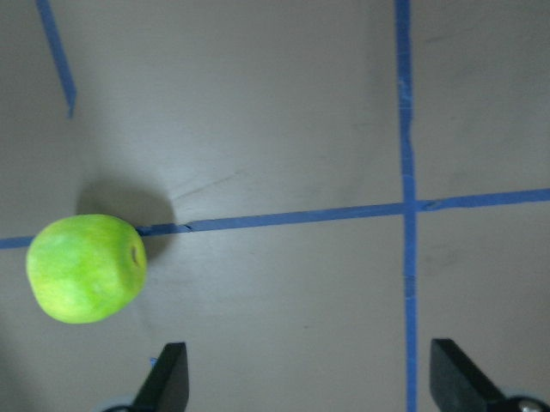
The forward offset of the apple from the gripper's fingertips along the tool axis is 117 mm.
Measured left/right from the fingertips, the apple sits 145 mm to the left.
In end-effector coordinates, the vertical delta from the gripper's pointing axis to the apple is 8 mm up.
